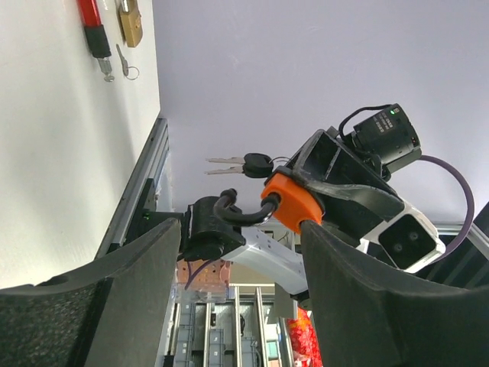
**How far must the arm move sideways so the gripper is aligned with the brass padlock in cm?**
12.7 cm to the left.

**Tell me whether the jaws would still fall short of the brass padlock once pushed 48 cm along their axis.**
No.

